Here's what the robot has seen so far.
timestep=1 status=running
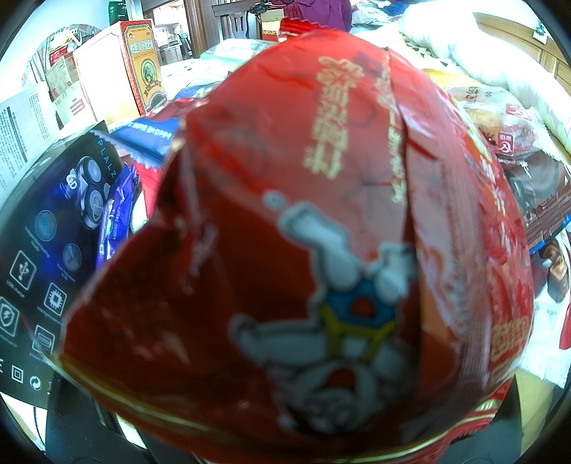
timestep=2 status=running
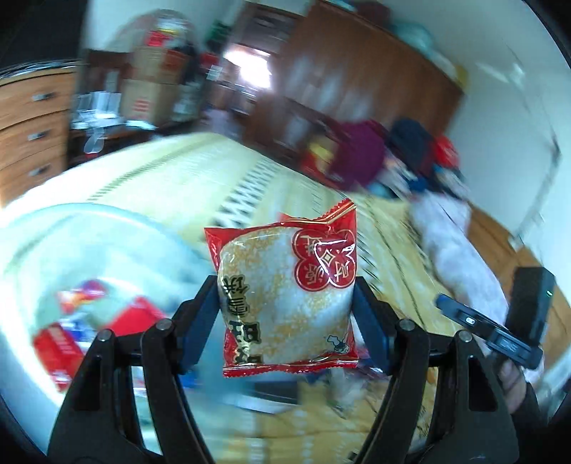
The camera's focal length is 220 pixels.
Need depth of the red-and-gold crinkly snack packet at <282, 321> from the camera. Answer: From the viewpoint of this photo, the red-and-gold crinkly snack packet at <282, 321> is 9.8 centimeters away.
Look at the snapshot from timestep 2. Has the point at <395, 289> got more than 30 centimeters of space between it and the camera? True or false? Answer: true
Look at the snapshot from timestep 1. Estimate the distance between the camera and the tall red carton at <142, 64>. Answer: Along the camera's viewing axis, the tall red carton at <142, 64> is 15.5 centimeters out.
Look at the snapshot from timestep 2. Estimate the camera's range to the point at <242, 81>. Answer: The camera sees the point at <242, 81> at a depth of 189.7 centimeters.
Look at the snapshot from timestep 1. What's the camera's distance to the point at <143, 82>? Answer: Along the camera's viewing axis, the point at <143, 82> is 17.0 centimeters out.
